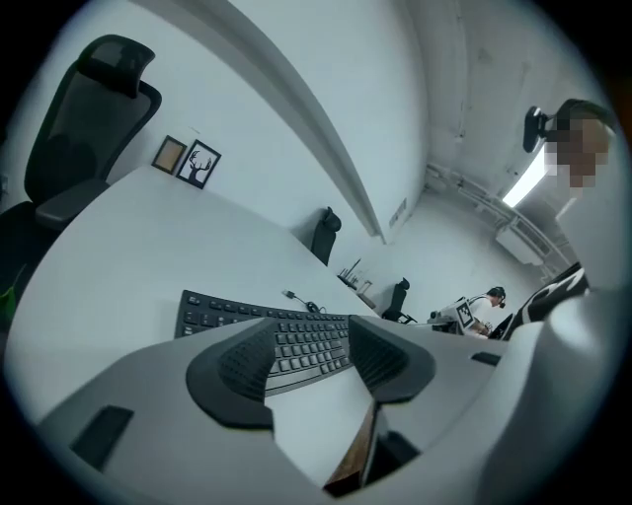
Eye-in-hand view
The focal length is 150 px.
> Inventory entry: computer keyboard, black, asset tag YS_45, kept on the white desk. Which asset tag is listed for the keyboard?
YS_45
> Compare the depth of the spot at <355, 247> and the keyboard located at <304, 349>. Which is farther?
The spot at <355, 247>, it's more distant.
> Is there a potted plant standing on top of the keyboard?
No, there is no potted plant on the keyboard.
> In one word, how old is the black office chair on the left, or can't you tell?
Unknown
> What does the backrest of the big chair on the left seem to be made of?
Black mesh fabric
